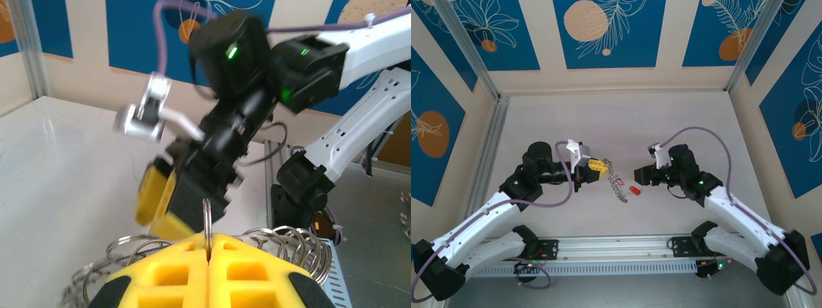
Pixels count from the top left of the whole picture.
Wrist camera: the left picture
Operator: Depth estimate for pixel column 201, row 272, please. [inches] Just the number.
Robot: 2.6
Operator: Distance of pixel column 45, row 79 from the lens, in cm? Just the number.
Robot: 78.7
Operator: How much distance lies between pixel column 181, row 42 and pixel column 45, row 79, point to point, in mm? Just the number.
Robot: 462
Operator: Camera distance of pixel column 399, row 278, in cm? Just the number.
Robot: 44.1
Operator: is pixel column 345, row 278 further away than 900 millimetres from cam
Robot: no
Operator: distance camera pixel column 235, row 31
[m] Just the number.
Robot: 0.216
